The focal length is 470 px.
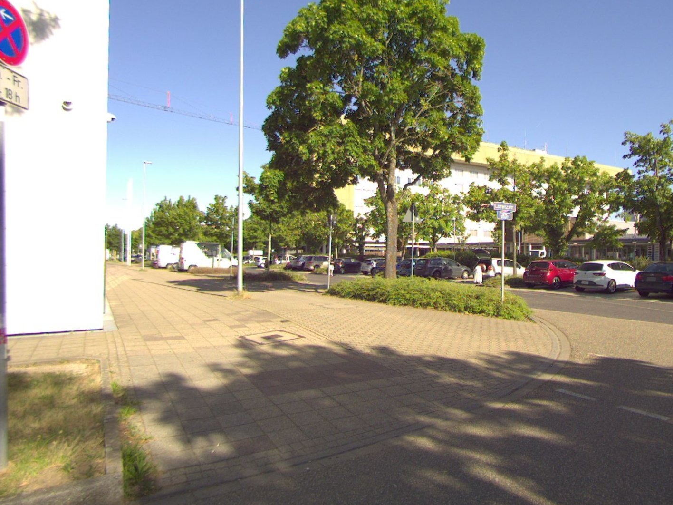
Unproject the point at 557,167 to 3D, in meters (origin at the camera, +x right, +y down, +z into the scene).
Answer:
(16.65, -6.18, 33.89)

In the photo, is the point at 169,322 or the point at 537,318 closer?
the point at 169,322

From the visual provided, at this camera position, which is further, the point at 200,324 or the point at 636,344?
the point at 200,324

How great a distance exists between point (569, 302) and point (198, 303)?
10.9 meters

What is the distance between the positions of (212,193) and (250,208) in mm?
13420

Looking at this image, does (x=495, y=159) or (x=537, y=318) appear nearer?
(x=537, y=318)

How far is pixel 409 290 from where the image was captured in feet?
40.8

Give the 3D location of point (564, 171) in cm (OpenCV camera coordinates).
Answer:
(1656, -563, 3258)

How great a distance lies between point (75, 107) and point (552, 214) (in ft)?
105

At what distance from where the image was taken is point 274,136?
52.1 feet

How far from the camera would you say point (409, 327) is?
8.73 m

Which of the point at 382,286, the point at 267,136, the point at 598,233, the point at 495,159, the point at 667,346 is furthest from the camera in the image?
the point at 598,233

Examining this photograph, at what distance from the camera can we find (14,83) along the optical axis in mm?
3365

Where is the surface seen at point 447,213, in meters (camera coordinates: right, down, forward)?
(10.78, -3.61, 44.41)

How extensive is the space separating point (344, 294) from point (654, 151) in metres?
25.8

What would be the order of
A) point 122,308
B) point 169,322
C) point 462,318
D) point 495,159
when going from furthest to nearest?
point 495,159, point 122,308, point 462,318, point 169,322

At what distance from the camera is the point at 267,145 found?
16.0 metres

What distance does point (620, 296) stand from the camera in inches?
677

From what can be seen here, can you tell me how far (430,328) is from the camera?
860 cm

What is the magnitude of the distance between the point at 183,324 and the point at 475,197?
20383 mm

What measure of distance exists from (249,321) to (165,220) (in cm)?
5000

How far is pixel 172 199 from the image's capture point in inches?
2219

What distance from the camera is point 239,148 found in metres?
14.7
